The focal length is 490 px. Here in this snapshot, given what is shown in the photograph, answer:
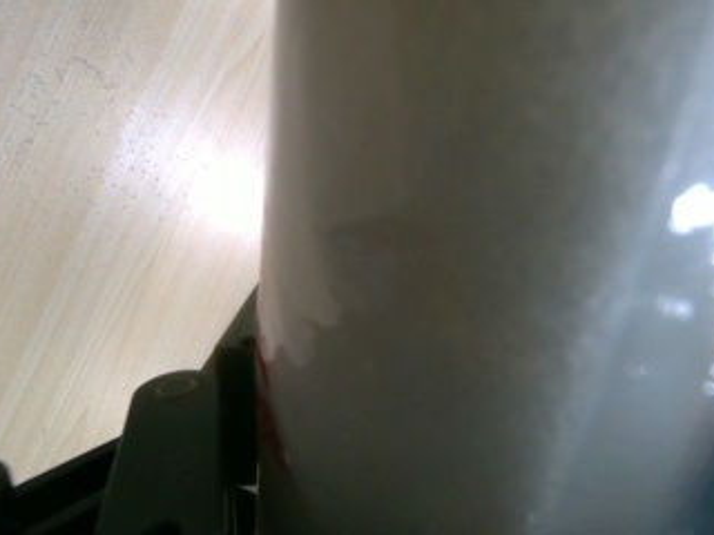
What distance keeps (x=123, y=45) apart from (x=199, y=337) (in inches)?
9.34

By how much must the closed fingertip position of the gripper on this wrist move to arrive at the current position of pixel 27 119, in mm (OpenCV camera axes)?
(-123, -58, 53)

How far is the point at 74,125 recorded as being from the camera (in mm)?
184

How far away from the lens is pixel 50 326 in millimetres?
215

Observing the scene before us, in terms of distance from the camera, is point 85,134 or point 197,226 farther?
point 197,226

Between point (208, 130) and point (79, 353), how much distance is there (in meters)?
0.134

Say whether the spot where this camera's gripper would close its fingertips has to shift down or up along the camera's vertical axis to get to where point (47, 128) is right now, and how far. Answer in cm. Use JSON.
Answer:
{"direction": "up", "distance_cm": 5.7}

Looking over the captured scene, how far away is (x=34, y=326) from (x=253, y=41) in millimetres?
189

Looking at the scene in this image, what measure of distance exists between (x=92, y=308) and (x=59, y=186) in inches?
2.84

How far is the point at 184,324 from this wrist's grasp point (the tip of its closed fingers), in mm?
268

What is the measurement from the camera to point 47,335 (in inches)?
8.47

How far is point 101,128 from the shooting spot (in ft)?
0.647

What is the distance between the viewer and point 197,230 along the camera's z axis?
1.007 ft

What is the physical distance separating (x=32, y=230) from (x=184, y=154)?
0.093 metres

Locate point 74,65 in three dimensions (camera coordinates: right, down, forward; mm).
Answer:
(-99, -71, 174)

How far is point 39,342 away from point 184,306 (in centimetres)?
12.0

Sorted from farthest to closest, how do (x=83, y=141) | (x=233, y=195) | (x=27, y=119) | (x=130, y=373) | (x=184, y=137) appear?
1. (x=233, y=195)
2. (x=130, y=373)
3. (x=184, y=137)
4. (x=83, y=141)
5. (x=27, y=119)

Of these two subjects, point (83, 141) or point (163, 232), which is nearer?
point (83, 141)

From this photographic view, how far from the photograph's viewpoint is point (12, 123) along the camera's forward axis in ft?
0.526

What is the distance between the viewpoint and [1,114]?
15.5cm

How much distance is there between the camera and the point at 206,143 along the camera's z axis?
278 millimetres

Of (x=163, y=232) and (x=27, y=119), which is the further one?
(x=163, y=232)

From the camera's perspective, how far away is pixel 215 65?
0.843 ft

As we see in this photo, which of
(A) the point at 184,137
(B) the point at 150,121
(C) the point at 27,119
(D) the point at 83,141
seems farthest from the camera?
(A) the point at 184,137

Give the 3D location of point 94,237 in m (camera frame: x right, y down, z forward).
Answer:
(-0.116, -0.013, 0.219)

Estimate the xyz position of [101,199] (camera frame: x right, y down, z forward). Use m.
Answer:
(-0.110, -0.029, 0.213)
